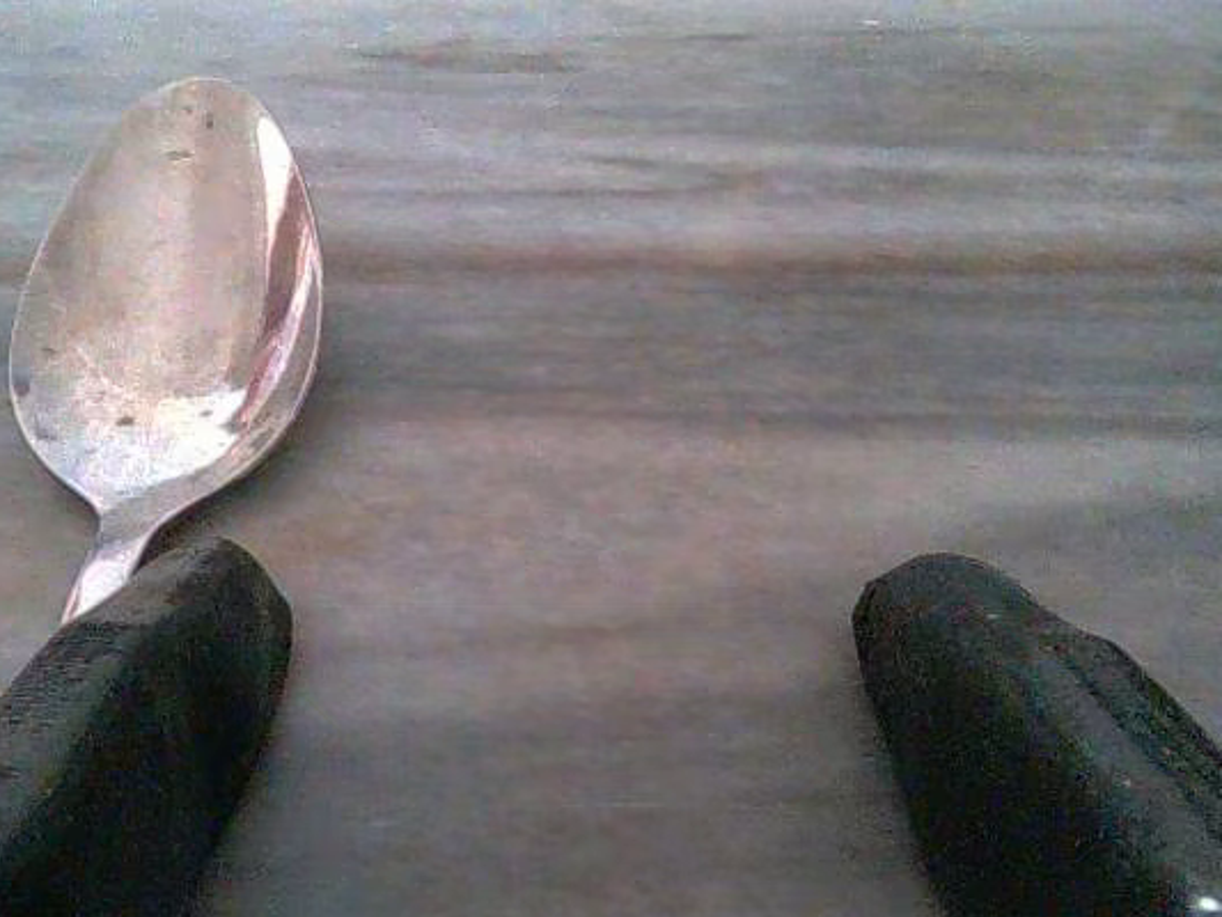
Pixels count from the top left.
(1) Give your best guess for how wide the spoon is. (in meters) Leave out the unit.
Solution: 0.040
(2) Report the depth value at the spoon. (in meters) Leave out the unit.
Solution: 0.118
